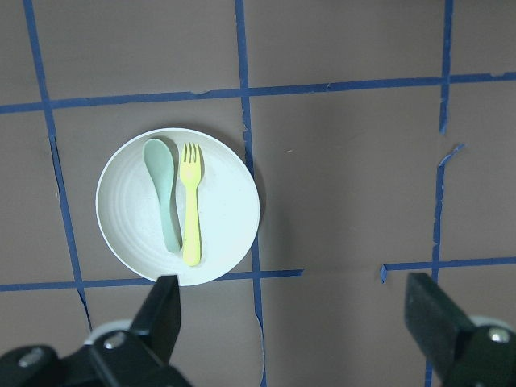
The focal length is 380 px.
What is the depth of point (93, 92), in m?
0.45
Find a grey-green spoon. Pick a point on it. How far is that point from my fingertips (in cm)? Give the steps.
Where the fingertips would meet: pixel (291, 283), depth ≈ 15.9 cm
Grey-green spoon: pixel (158, 159), depth ≈ 45.5 cm
Ahead = object depth - fingertip depth = 45.5 - 15.9 = 29.6 cm
Right of the fingertips ≈ -13.9 cm
Down from the fingertips ≈ -7.8 cm
Total distance = sqrt(ahead^2 + right^2 + down^2) = sqrt(29.6^2 + (-13.9)^2 + (-7.8)^2) = 33.6 cm
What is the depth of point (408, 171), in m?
0.47
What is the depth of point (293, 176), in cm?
47.6
